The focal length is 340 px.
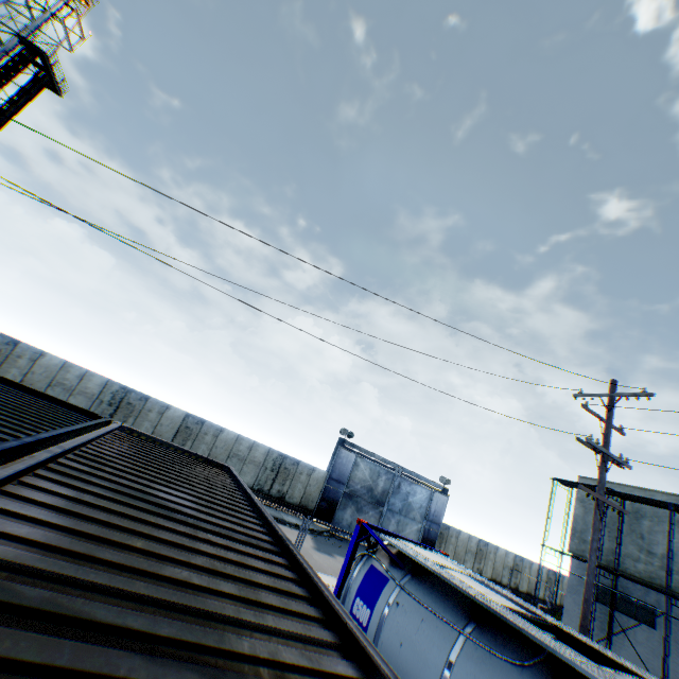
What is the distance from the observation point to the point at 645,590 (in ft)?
61.8

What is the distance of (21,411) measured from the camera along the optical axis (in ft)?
15.6

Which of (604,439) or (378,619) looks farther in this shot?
(604,439)

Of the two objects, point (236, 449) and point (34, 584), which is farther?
point (236, 449)

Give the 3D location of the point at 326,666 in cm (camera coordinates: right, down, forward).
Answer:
(-7, 180, 187)

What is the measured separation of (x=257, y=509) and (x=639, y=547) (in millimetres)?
25859

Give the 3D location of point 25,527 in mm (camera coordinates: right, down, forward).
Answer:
(-1798, 1080, 1947)

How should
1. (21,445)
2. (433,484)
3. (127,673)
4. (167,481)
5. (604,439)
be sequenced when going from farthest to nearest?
(433,484), (604,439), (167,481), (21,445), (127,673)

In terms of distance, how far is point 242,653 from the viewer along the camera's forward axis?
5.53ft

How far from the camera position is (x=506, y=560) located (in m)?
31.6

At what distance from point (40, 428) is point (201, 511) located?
2478 mm

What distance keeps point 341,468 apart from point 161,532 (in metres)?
24.6

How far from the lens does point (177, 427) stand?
71.4ft

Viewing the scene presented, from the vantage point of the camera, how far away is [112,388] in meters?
20.6

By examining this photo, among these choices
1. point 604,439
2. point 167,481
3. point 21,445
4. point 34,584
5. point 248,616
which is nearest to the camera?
point 34,584

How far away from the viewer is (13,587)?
57.4 inches

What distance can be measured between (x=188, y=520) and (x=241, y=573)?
97 centimetres

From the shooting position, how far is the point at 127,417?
20719 mm

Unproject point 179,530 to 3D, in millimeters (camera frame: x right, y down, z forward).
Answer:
(-1371, 1645, 2916)

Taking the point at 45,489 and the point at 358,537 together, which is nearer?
the point at 45,489

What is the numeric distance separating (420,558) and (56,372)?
73.0 feet

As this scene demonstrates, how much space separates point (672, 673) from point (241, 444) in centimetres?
2571

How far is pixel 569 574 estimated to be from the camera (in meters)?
22.1
